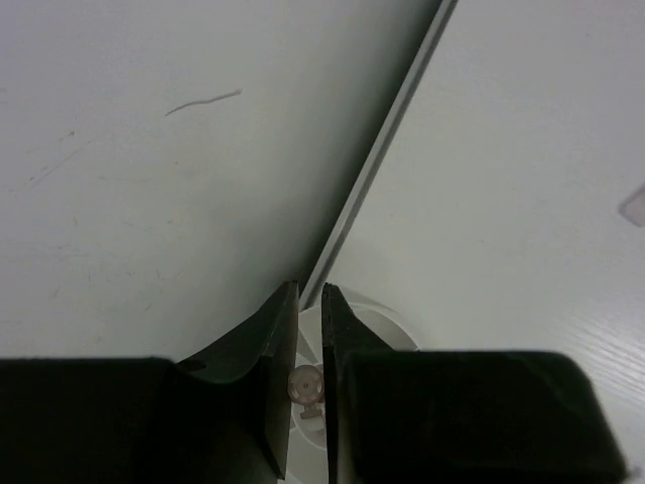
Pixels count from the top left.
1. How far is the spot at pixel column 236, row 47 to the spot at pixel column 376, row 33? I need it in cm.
21.7
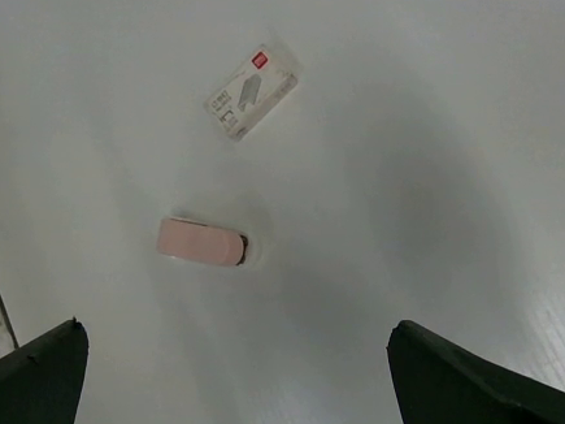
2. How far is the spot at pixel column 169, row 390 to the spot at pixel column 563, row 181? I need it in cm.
26.8
